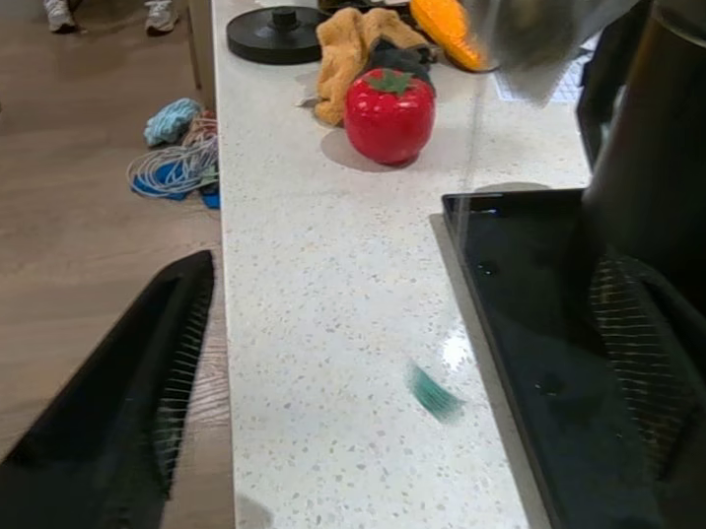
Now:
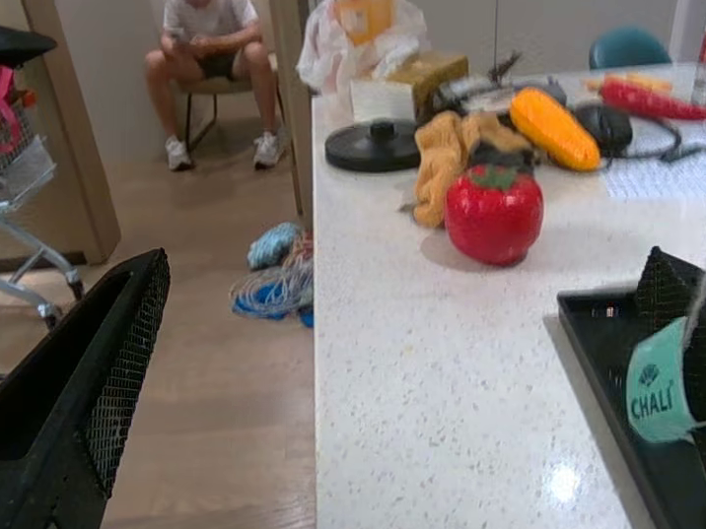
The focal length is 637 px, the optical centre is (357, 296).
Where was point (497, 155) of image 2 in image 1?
[395, 52]
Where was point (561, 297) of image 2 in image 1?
[445, 198]
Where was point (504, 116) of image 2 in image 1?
[404, 10]
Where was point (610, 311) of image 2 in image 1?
[489, 212]
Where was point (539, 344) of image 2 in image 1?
[425, 241]
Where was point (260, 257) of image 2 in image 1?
[158, 134]
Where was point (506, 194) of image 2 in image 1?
[400, 100]
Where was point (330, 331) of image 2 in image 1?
[237, 227]
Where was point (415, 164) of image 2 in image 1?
[317, 57]
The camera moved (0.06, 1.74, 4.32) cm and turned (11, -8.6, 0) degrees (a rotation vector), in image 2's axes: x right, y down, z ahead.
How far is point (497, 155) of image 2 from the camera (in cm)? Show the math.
Match in image 1: (395, 52)
Lens distortion: small
Without the rotation = (395, 52) rotated by (-11, 8.6, 0) degrees = (488, 181)
Shift in y = 181 - 155 = 26 px
Pixels from centre = 181 - 296 = -115 px
Depth = (focal length × move down - pixels from centre × move ahead) / shift = (637 × 1.74 - (-115) × 4.32) / 26 = (1108.38 - (-496.8)) / 26 = 1605.18 / 26 = 61.7 cm
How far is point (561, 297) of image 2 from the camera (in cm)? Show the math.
Match in image 1: (445, 198)
Lens distortion: small
Without the rotation = (445, 198) rotated by (-11, 8.6, 0) degrees = (544, 320)
Shift in y = 320 - 297 = 23 px
Pixels from centre = 320 - 296 = 24 px
Depth = (focal length × move down - pixels from centre × move ahead) / shift = (637 × 1.74 - 24 × 4.32) / 23 = (1108.38 - 103.68) / 23 = 1004.7 / 23 = 43.7 cm
